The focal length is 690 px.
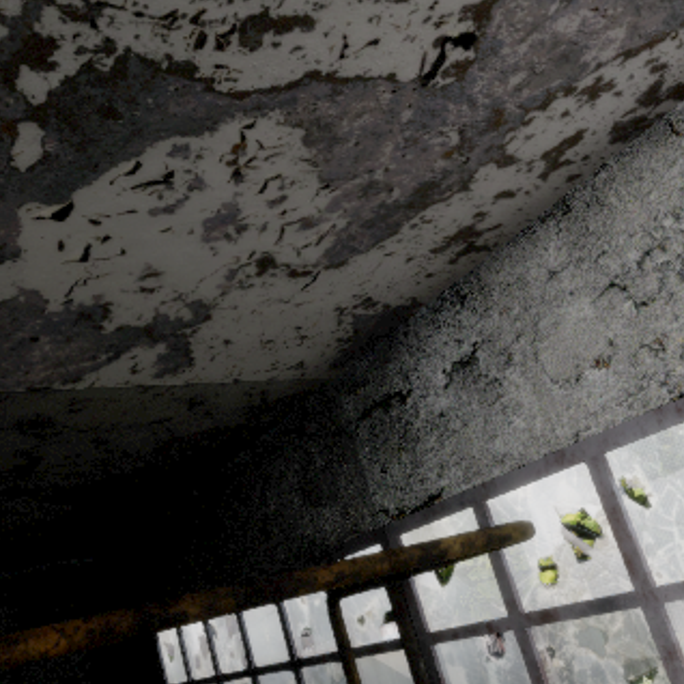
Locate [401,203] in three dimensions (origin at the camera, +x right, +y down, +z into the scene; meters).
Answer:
(0.39, -0.92, 5.11)

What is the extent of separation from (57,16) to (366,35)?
144cm

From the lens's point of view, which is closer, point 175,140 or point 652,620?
point 175,140

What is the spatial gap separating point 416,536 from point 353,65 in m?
20.4

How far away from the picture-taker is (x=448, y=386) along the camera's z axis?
6653 mm

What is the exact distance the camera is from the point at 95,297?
4.96m

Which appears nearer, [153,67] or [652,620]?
[153,67]

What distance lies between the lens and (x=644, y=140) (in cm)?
527

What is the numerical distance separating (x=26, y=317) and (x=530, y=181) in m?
3.78

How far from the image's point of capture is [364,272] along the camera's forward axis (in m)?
5.89

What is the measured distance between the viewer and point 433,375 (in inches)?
268

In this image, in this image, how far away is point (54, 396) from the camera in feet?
20.4

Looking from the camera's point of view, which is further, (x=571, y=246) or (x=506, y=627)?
(x=506, y=627)

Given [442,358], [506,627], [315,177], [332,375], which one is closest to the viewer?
[315,177]

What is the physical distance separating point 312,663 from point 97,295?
19.4 feet

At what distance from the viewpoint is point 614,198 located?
542cm

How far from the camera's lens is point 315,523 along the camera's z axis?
8367mm

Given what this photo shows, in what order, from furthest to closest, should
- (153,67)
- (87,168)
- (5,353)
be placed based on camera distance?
1. (5,353)
2. (87,168)
3. (153,67)

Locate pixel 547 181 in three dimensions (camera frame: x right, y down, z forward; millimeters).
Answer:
(1486, -1117, 5484)

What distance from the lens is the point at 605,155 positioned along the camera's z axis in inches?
213

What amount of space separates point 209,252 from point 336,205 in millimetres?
928

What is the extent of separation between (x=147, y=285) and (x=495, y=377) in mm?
3092

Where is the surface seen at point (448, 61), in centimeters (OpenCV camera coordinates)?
(54, -143, 401)
